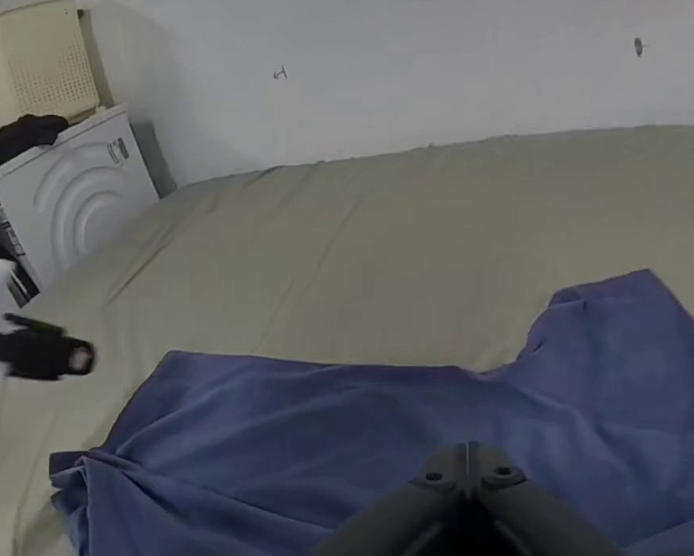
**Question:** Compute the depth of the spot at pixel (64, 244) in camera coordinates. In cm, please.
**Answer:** 125.6 cm, roughly.

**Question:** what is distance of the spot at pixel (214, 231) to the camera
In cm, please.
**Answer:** About 97.8 cm from the camera.

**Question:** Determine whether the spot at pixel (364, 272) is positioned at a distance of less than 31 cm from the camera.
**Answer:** No

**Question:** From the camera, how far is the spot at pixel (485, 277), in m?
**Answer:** I'd estimate 0.526 m.

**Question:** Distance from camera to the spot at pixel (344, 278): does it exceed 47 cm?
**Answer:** Yes

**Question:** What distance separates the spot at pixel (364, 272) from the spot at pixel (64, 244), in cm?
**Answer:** Best guess: 110.6 cm.

